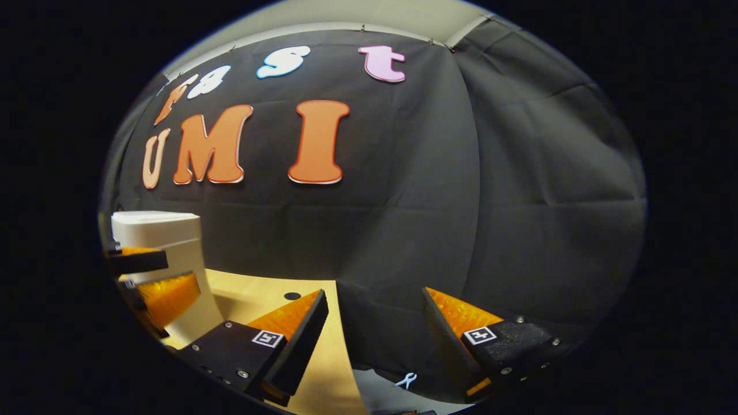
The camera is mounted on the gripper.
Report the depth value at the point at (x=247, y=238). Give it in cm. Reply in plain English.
Depth: 52.0 cm.
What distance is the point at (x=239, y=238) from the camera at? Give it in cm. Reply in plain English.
Maybe 51.3 cm.
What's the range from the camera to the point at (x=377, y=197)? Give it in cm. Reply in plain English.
Its depth is about 57.8 cm.
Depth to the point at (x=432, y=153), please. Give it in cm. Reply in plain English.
Looks like 51.9 cm.
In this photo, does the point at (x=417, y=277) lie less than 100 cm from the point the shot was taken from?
yes
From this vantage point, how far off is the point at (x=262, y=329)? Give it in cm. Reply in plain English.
Roughly 7.2 cm.
